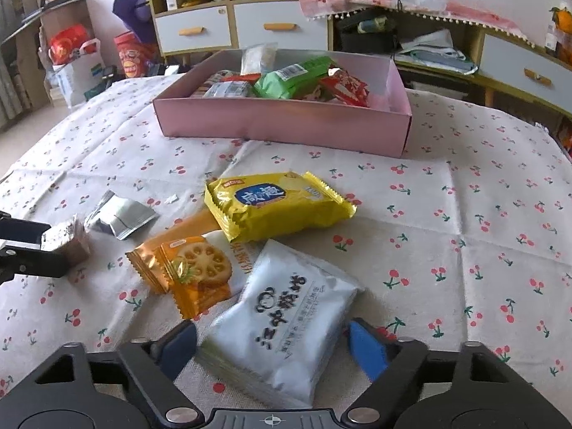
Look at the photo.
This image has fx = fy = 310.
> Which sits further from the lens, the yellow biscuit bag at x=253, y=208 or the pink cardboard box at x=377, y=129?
The pink cardboard box
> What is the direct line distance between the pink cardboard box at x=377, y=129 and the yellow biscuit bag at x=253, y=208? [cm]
14.6 cm
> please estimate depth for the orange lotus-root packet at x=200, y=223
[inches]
7.8 in
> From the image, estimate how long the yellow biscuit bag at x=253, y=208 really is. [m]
0.086 m
